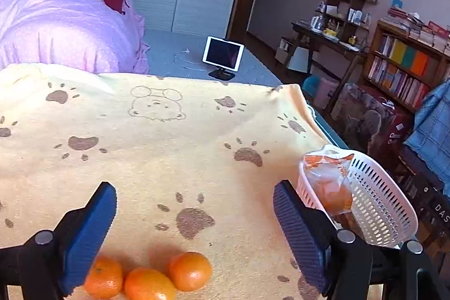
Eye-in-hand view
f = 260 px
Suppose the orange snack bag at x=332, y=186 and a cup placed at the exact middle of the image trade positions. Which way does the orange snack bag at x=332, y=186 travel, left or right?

Left.

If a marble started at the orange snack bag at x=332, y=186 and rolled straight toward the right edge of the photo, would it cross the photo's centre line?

No.

